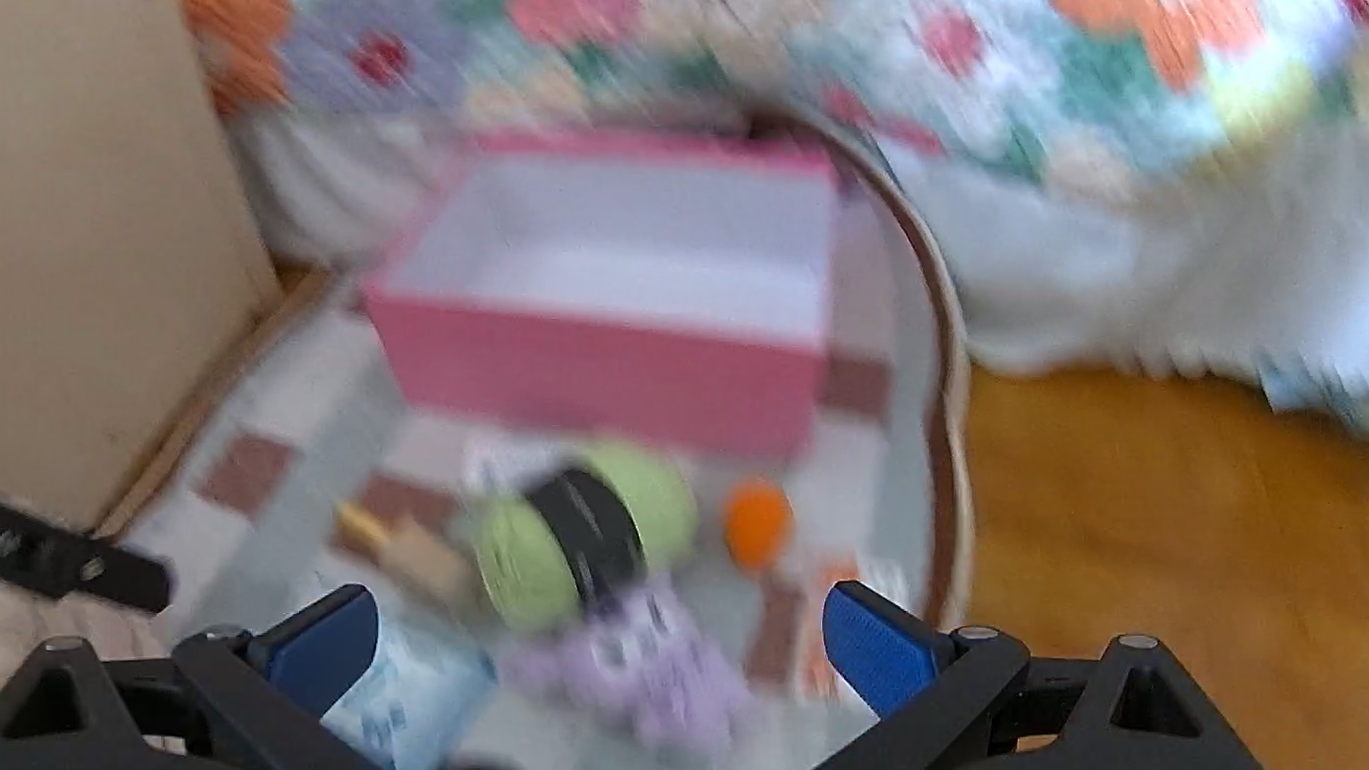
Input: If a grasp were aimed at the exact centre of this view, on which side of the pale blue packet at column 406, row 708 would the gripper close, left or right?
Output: Right.
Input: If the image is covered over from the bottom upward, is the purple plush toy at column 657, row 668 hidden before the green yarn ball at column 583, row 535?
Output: Yes.
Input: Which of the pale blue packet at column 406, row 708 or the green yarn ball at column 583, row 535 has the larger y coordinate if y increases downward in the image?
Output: The pale blue packet.
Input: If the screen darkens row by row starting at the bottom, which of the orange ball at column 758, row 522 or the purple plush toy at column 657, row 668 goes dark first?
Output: The purple plush toy.
